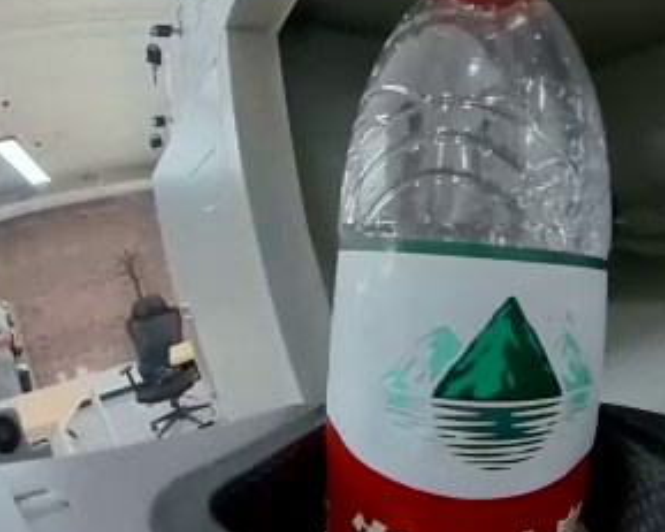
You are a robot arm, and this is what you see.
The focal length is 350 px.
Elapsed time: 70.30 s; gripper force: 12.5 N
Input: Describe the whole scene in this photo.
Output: A clear plastic bottle with a red cap and a white, red and green label stands close to the camera, in front of a dark recess with a pale frame. To the left, the view opens onto a room with a black office chair, a light wooden desktop and a reddish-brown wall. A bright light is on the ceiling.
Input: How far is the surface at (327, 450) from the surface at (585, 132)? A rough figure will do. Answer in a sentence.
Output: The distance separating the surface at (327, 450) and the surface at (585, 132) is roughly 10 cm.
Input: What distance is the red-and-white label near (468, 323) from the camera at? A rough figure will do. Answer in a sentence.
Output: From the look of it, the red-and-white label near (468, 323) is 6 cm from the camera.
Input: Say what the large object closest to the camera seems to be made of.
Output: It seems to be made of clear plastic.
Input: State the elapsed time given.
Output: 70.30 s
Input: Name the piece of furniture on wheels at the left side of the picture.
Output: A black office chair.
